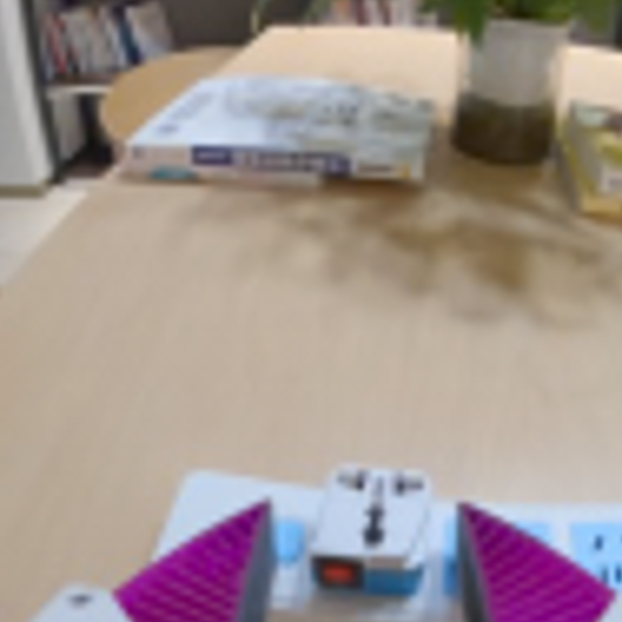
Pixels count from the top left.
Compare pixel [29, 76] with pixel [109, 572]: which one is closer to the camera? Answer in JSON.

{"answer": "pixel [109, 572]"}

Is it the case that pixel [241, 479] is closer to the camera than pixel [56, 76]? Answer in JSON.

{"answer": true}

If I'm looking through this camera, how far away is pixel [248, 82]? I need it in meters. Round it. Answer in JSON.

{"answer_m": 0.57}

Pixel [234, 23] or pixel [307, 473]: which one is nearer the camera? Answer in JSON.

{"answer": "pixel [307, 473]"}

Calculate the distance from pixel [241, 479] to pixel [234, 23]. I need it in meters. Round it. Answer in JSON.

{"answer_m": 2.04}

How long would a straight line from pixel [56, 76] to pixel [248, 82] be? I need it in meters. Round it. Answer in JSON.

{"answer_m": 1.84}

